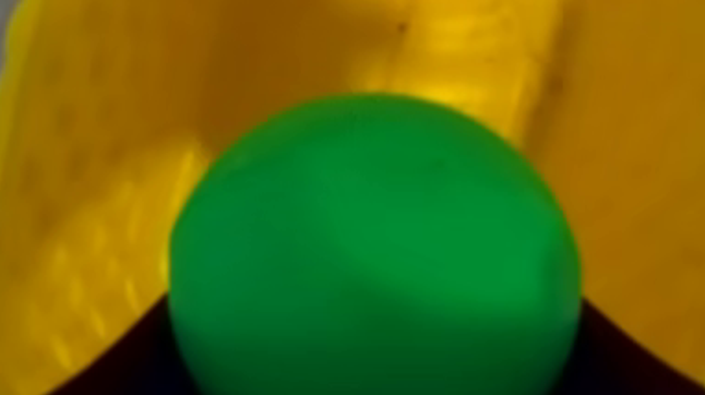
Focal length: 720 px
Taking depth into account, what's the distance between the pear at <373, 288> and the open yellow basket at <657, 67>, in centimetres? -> 15.1 cm.
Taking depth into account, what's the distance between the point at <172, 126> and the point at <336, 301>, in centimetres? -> 15.6 cm.
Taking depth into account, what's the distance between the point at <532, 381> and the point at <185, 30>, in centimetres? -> 17.0 cm.
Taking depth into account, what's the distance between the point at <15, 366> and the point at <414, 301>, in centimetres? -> 12.4 cm.
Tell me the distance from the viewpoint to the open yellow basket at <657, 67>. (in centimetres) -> 20.7 cm.
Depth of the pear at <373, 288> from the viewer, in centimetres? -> 10.0 cm.
